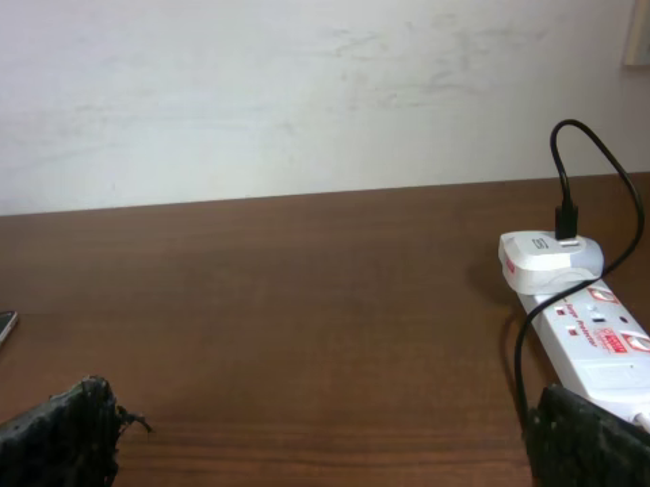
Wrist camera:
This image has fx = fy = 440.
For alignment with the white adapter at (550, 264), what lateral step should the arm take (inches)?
Maybe 6.6 in right.

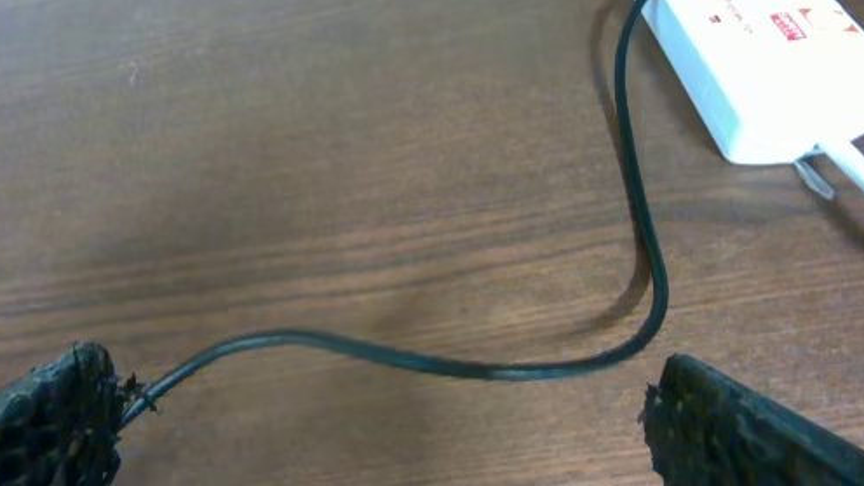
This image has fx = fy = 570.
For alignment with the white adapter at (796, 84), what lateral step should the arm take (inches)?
Maybe 5.9 in right.

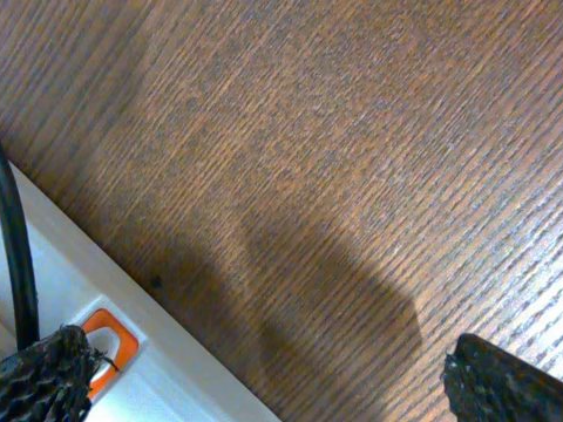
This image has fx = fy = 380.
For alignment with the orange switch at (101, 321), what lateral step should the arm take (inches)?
Maybe 1.8 in left.

